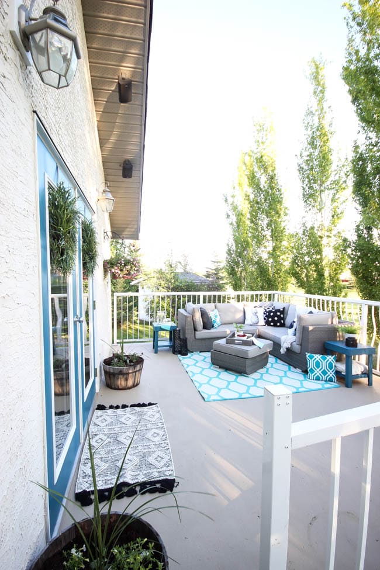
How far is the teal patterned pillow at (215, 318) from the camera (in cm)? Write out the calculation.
Opposite edges: (213, 309), (217, 328)
Actual size ≈ 36.7 cm
Apparent size = √((217 − 213)² + (328 − 309)²) = 19 px
Focal length ≈ 280 px
Depth = focal length × actual size / apparent size = 280 × 36.7 / 19 = 540.8 cm
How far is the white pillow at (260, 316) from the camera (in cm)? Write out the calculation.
Opposite edges: (259, 306), (261, 325)
Actual size ≈ 39.0 cm
Apparent size = √((261 − 259)² + (325 − 306)²) = 19 px
Depth = focal length × actual size / apparent size = 280 × 39.0 / 19 = 574.7 cm
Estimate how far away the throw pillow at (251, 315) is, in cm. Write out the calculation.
Opposite edges: (250, 305), (250, 325)
Actual size ≈ 40.6 cm
Apparent size = 325 − 305 = 20 px
Depth = focal length × actual size / apparent size = 280 × 40.6 / 20 = 568.4 cm
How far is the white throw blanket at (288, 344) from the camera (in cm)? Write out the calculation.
Opposite edges: (284, 335), (284, 353)
Actual size ≈ 29.2 cm
Apparent size = 353 − 335 = 18 px
Depth = focal length × actual size / apparent size = 280 × 29.2 / 18 = 454.2 cm
